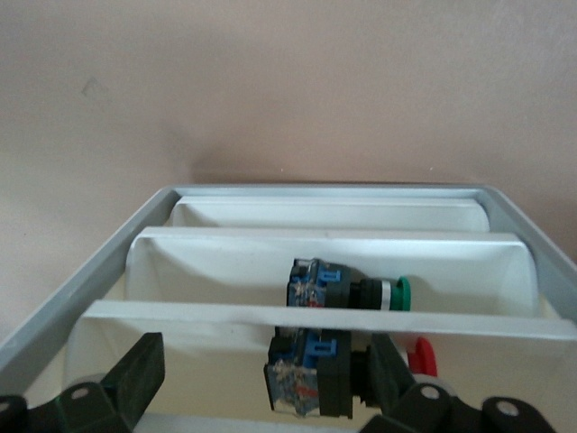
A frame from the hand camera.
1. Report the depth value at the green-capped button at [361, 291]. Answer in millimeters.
221 mm
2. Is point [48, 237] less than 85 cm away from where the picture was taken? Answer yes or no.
yes
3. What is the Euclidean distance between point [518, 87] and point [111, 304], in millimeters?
302 mm
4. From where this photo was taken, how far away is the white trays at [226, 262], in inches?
9.7 in
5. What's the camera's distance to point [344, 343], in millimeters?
166 mm
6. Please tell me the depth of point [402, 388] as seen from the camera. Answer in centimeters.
11.3 cm
